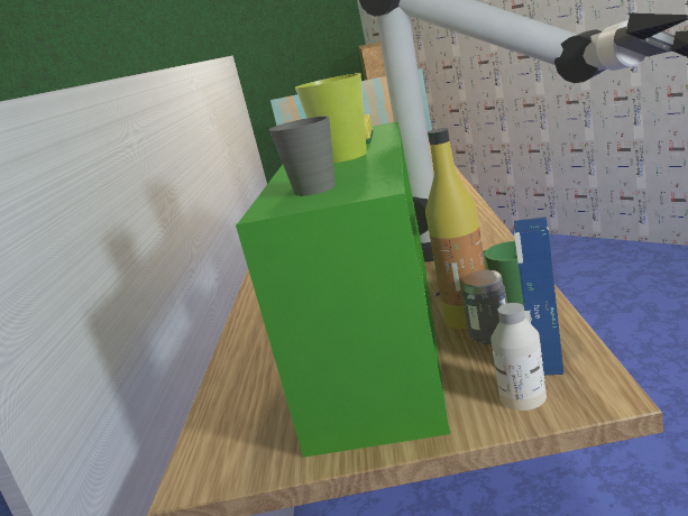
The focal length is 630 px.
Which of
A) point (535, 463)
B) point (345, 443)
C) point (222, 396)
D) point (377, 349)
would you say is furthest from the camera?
point (535, 463)

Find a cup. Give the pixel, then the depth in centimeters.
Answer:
[340,112], 82.7 centimeters

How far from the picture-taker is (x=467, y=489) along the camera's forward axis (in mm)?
1813

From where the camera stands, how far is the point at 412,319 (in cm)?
67.7

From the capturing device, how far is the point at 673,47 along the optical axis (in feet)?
3.005

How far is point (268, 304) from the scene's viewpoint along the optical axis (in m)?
0.683

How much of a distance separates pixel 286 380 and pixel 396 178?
25.9 centimetres

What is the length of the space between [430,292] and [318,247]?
497 millimetres

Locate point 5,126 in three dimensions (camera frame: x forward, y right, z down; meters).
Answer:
(0.812, -0.422, -0.165)

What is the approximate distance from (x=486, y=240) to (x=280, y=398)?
1.990ft

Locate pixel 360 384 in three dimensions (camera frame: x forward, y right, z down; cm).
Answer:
(71.0, 1.9, 14.3)

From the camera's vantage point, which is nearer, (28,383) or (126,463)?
(28,383)

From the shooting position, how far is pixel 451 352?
2.948 ft

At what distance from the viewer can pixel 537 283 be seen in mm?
747

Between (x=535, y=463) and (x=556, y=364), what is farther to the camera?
(x=535, y=463)

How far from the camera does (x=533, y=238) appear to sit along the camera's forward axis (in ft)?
2.386

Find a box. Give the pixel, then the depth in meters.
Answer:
(539, 288), 0.749 meters

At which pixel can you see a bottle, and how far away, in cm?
(517, 360), 71.2 cm

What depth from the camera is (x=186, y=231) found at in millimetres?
1443

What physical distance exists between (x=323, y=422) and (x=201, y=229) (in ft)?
3.041
